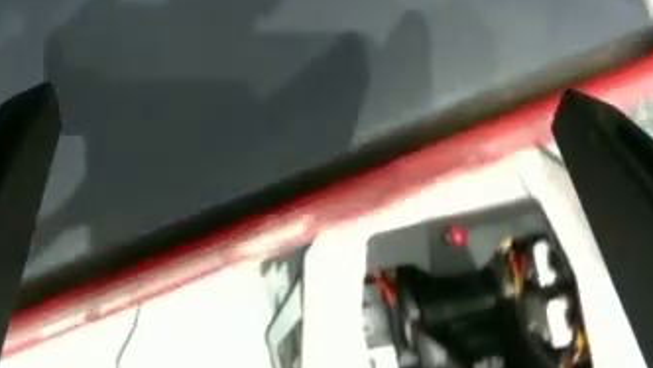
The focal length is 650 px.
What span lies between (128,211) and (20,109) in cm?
8.7

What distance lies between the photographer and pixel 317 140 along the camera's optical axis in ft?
0.668

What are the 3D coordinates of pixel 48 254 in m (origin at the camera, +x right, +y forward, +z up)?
(-0.085, 0.194, -0.022)

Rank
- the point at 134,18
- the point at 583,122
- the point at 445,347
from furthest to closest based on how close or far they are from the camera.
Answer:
the point at 445,347
the point at 134,18
the point at 583,122

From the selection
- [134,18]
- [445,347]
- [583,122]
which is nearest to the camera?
[583,122]

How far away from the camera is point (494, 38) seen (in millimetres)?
209

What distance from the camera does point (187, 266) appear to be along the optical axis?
20.2 cm

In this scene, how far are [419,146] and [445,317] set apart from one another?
76.2cm

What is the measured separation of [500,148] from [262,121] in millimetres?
78

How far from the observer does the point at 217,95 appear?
0.647 feet

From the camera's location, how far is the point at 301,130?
203 mm

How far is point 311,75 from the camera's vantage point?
0.660 ft

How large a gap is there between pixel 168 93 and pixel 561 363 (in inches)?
36.27

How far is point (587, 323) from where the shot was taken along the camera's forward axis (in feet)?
3.233

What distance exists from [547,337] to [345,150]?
0.871 meters

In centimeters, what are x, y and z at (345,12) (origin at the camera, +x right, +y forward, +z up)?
(0.5, 20.1, 5.3)

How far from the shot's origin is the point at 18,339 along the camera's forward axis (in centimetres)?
20.0

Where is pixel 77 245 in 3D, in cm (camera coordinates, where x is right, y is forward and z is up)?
(-7.7, 19.6, -1.9)

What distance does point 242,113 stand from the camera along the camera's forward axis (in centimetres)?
19.9

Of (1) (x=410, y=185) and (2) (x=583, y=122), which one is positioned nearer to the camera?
(2) (x=583, y=122)

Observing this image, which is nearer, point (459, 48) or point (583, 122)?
point (583, 122)

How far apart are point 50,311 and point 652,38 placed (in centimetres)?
20.9
